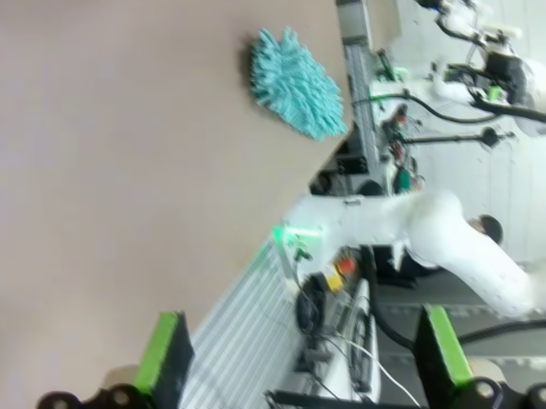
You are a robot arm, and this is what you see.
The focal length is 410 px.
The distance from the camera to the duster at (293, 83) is 0.55 m.
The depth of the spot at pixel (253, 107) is 0.53 m.
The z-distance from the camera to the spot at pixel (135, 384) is 0.10 m.
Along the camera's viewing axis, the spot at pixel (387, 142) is 2.15 m out.
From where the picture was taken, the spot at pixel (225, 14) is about 0.46 m away.
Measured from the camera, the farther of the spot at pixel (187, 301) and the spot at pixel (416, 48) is the spot at pixel (416, 48).
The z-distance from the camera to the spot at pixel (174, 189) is 0.39 m.
